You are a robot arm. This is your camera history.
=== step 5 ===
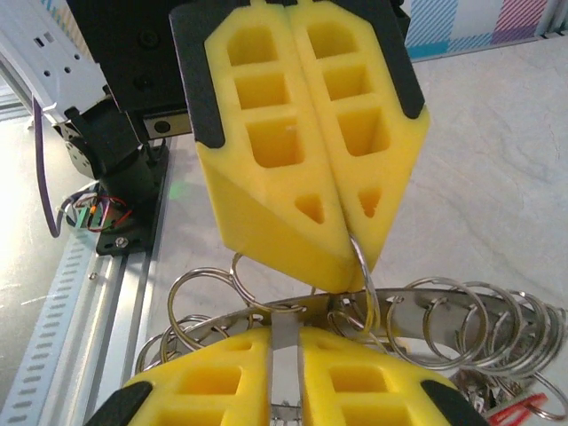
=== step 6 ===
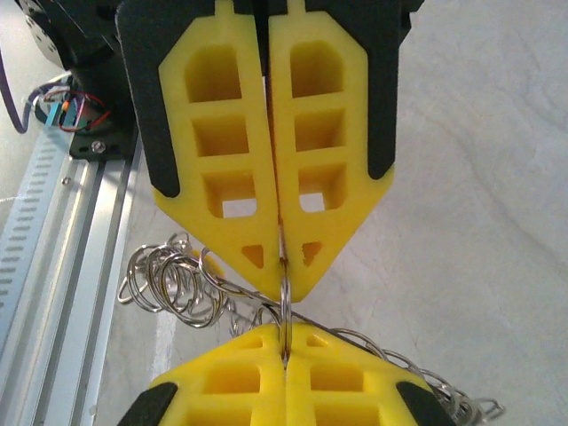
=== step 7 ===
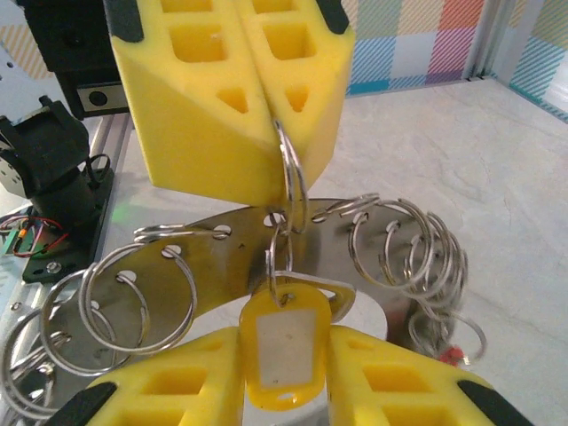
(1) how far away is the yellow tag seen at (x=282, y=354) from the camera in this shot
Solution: Around 8.6 cm.
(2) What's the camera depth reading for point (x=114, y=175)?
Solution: The depth is 51.7 cm.
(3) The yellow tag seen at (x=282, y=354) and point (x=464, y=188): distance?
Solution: My estimate is 44.5 cm.
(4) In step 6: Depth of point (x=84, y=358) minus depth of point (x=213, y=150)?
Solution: The gap is 20.9 cm.
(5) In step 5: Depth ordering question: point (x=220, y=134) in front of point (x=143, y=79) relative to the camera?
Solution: Yes
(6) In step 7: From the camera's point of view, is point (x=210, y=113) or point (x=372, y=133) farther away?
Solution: I'd go with point (x=372, y=133).
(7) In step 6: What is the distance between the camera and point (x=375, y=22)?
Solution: It's about 6.6 cm away.
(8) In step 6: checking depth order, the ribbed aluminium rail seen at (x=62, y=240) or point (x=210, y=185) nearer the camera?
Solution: Going with point (x=210, y=185).
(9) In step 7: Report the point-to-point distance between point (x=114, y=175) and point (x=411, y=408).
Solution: Close to 54.0 cm.
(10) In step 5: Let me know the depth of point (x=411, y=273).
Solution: 35.2 cm, roughly.
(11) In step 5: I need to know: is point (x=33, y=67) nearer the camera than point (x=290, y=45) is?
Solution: No
